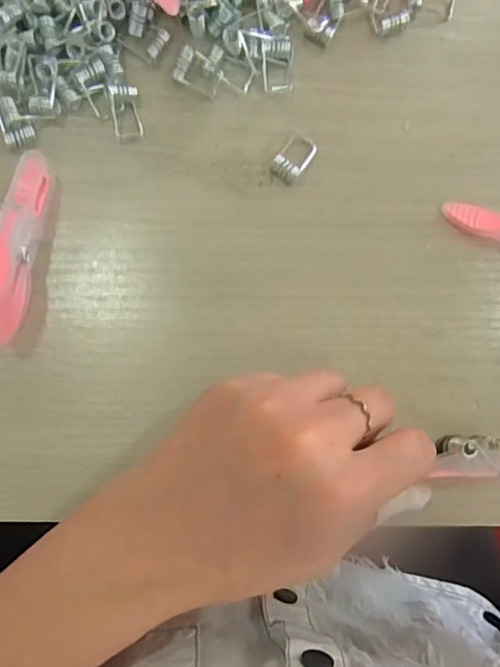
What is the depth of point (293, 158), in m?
0.253
